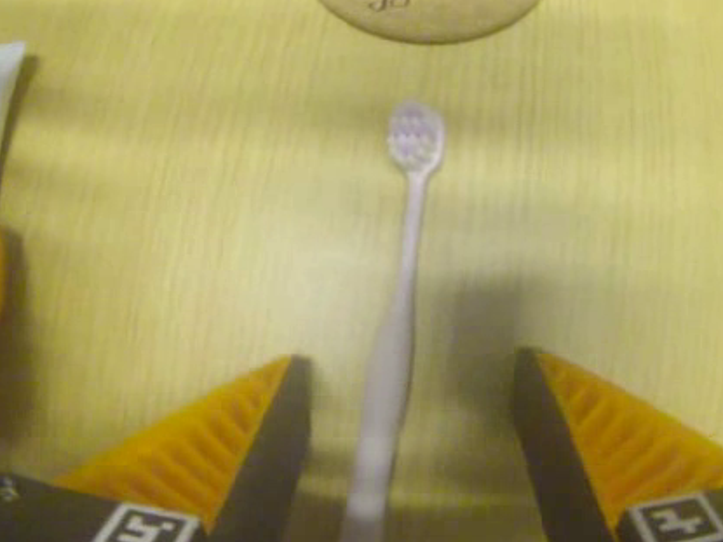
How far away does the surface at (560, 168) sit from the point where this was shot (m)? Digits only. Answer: 0.161
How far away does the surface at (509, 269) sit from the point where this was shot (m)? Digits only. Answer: 0.161
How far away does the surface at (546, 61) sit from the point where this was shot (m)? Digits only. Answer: 0.165
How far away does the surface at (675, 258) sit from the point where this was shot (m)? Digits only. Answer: 0.154
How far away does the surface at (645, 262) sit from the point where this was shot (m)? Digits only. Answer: 0.156
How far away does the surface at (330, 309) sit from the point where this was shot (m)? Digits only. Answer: 0.166
